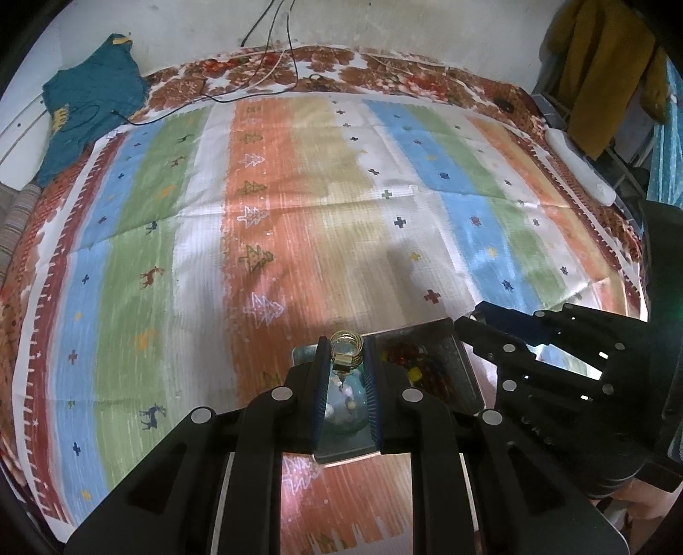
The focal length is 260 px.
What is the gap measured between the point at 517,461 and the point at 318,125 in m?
0.55

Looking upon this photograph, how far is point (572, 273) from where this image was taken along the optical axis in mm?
371

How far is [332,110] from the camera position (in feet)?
1.62

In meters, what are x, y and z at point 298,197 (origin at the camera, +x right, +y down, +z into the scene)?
(-0.065, -0.116, 0.344)

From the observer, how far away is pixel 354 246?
12.51 inches

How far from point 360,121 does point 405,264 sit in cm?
36.8

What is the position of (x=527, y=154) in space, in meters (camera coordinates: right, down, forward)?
(0.578, -0.405, 0.615)

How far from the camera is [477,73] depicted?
0.77 metres

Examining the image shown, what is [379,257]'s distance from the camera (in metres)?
0.32

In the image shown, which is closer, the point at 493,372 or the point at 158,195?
the point at 493,372

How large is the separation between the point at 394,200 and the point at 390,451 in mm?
348

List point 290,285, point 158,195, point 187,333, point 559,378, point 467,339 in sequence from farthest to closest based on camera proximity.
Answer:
1. point 158,195
2. point 290,285
3. point 187,333
4. point 467,339
5. point 559,378

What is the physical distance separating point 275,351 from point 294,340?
23 millimetres

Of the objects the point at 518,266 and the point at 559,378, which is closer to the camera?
the point at 559,378

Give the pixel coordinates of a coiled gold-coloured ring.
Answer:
(346, 344)

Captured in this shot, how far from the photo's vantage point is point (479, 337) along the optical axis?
138 mm

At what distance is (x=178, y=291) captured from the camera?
0.25 m

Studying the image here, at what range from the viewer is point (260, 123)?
1.419ft
